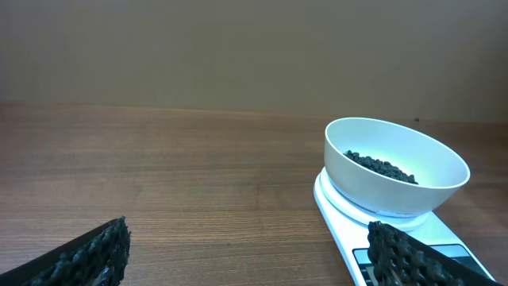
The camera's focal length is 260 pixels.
Prompt: How far am I from the bowl located at (396,166), measured at the fingertips?
A: 0.083 m B: 0.040 m C: 0.174 m D: 0.363 m
Response: D: 0.363 m

Prompt: Checking: how far is the scale located at (429,231) from my camera right now?
A: 0.141 m B: 0.309 m
Response: B: 0.309 m

Prompt: Does the scale located at (429,231) lie left or right of the jaws?
A: right B: left
Response: A: right

